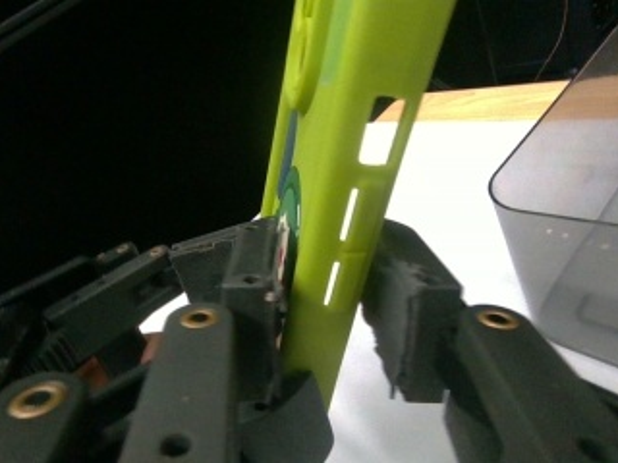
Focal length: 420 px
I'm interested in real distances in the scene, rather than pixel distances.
Going straight from point (x=543, y=269) to point (x=64, y=95) covers 87.4 centimetres.
Measured point to point, point (x=116, y=141) and point (x=524, y=245) are 85.6 centimetres apart.
The z-distance from the camera to point (x=116, y=141) is 85.7 centimetres.
